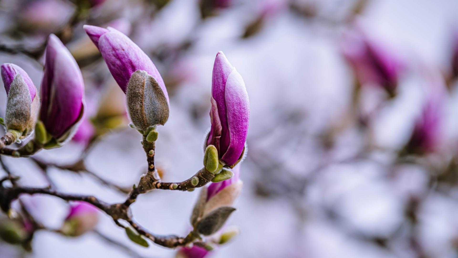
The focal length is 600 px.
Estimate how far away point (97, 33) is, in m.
0.29
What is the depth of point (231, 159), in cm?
28.9
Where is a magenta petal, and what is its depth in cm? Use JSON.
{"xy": [61, 89], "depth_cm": 26.3}
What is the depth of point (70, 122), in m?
0.28
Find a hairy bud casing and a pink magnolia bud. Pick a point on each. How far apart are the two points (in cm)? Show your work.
Hairy bud casing: pixel (146, 101), depth ≈ 28.2 cm
Pink magnolia bud: pixel (228, 111), depth ≈ 28.5 cm
Offset in the image plane ≈ 3.9 cm
Depth offset = 28.5 - 28.2 = 0.3 cm
Straight-line distance = √(offset in the image plane² + depth offset²) = √(3.9² + 0.3²) = 3.9 cm
